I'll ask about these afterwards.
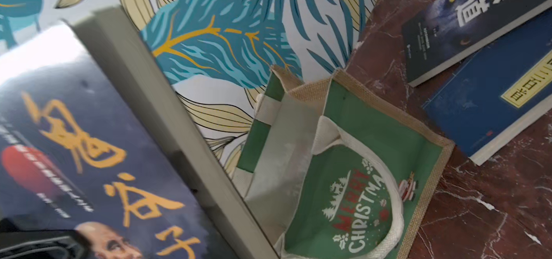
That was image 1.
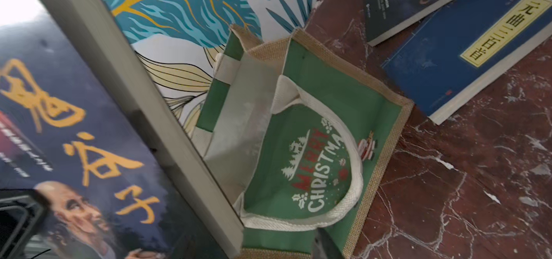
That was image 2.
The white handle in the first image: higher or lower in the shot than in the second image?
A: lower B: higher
A
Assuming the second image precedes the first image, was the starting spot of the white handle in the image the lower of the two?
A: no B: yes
A
